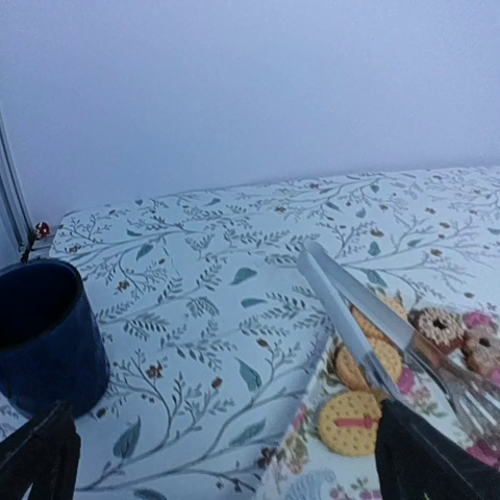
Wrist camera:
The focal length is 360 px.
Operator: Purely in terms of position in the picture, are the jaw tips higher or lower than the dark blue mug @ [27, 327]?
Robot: In the picture, the jaw tips appear lower than the dark blue mug @ [27, 327].
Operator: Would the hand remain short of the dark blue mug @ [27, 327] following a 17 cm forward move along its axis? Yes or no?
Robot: no
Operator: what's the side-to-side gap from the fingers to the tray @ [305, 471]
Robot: From here, 4.7 cm to the right.
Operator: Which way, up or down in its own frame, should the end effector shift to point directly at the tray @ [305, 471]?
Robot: To aim directly at the tray @ [305, 471], the end effector must shift, in its own frame, down.
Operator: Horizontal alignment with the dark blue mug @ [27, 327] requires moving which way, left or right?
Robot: Confirmed: left.
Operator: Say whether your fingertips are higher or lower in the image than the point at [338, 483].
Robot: In the image, the fingertips appear higher than the point at [338, 483].
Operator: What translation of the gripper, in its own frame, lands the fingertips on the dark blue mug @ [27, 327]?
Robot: The gripper should go 15.0 cm to the left, 7.0 cm down and 12.3 cm forward.
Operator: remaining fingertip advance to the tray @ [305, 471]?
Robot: Close to 4.0 cm.
